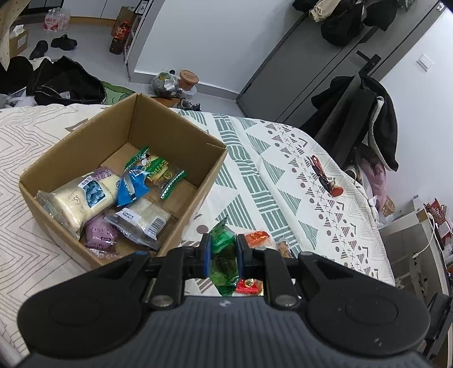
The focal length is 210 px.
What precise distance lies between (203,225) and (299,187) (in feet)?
0.97

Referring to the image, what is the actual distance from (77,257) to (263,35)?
159.5 cm

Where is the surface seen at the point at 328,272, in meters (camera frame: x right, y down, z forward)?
(0.045, 0.036, 0.078)

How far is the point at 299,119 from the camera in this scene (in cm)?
127.3

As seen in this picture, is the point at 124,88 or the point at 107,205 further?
the point at 124,88

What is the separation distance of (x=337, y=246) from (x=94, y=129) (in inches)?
20.83

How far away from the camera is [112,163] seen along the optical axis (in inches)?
10.75

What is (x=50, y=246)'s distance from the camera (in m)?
0.17

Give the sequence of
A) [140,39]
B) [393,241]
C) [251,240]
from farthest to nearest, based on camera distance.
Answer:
[140,39], [393,241], [251,240]

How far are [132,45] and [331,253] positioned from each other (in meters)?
1.54

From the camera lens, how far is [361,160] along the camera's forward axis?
30.97 inches

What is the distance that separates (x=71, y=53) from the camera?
0.96 m

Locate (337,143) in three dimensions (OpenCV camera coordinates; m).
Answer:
(0.440, -0.176, 0.724)

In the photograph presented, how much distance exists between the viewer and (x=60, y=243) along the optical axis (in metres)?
0.15

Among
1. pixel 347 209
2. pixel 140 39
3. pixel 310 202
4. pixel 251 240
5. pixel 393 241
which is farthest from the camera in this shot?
pixel 140 39

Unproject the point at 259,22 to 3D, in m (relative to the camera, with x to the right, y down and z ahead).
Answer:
(0.235, -1.120, 1.074)

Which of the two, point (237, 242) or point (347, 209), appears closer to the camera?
point (237, 242)

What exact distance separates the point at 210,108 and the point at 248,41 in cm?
57.4

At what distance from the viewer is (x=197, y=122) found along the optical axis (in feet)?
1.43

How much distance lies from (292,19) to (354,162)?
113.7 centimetres

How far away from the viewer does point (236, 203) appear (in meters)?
0.36

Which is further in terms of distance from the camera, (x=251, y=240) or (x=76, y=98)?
(x=76, y=98)

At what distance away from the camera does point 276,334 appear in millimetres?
45
